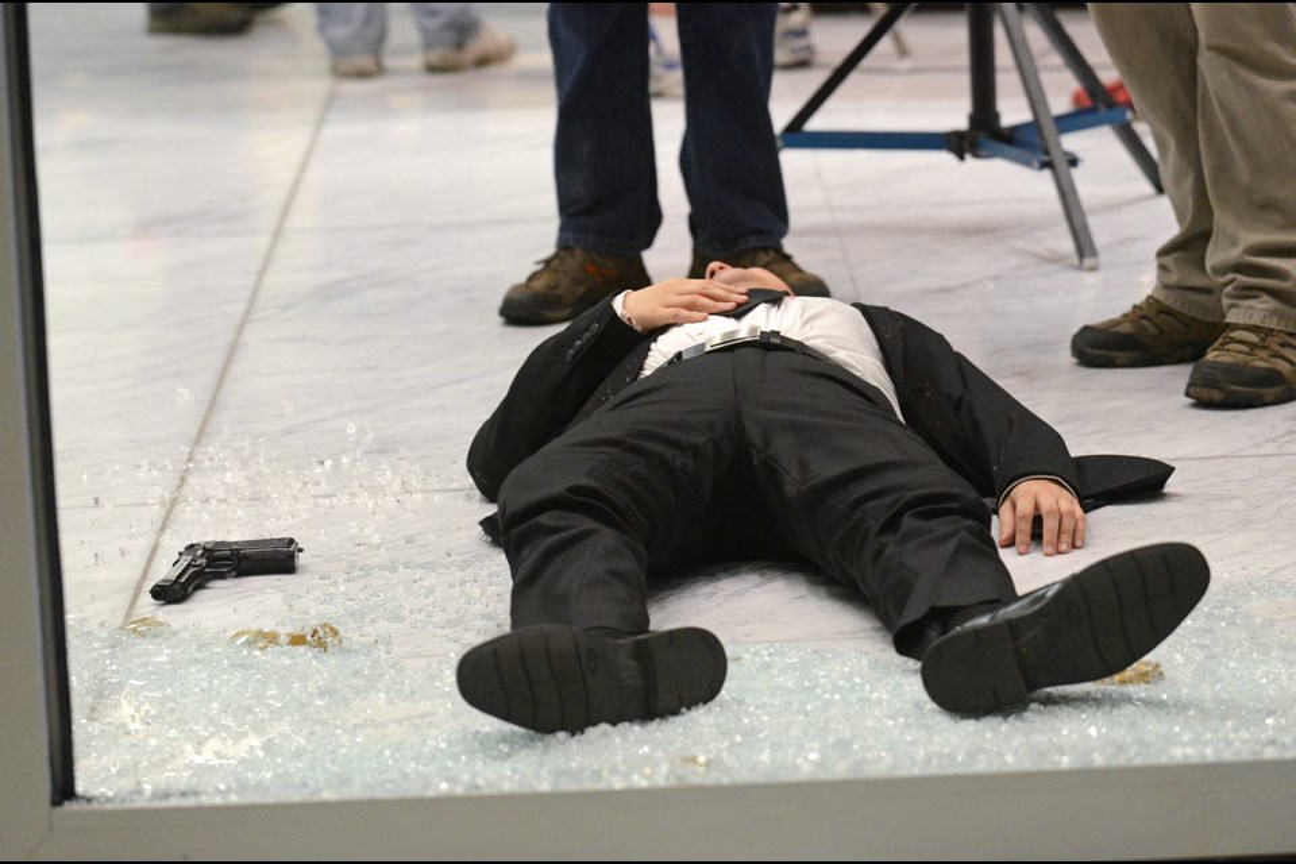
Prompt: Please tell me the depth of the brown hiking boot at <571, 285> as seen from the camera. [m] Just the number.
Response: 4.07

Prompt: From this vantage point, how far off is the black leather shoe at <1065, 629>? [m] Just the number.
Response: 2.47

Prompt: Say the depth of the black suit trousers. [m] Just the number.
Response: 2.91

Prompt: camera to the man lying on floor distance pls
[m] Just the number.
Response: 2.79

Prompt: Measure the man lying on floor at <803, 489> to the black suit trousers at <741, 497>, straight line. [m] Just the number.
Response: 0.14

